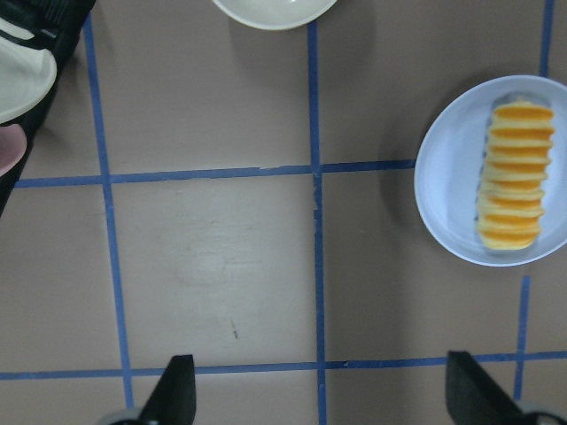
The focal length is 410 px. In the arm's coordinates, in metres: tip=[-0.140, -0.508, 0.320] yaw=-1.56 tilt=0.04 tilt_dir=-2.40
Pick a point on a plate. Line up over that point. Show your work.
Plate: pixel (447, 168)
Spot straight below the gripper: (289, 226)
Error right in the image ~ 0.184 m
Error up in the image ~ 0.066 m
Image right, in the arm's axes = (cos(yaw), sin(yaw)) = (cos(-1.56), sin(-1.56)) = (0.011, -1.000)
Image up, in the arm's axes = (-sin(yaw), cos(yaw)) = (1.000, 0.011)
Move = error right * image right + error up * image up = 0.184 * (0.011, -1.000) + 0.066 * (1.000, 0.011) = (0.068, -0.183) m
New position = tip + move = (-0.140, -0.508) + (0.068, -0.183) = (-0.072, -0.691) m
Length of the move = sqrt(0.068**2 + (-0.183)**2) = 0.195 m
Lined up already (within 0.02 m)? 0.195 >= 0.02, so no
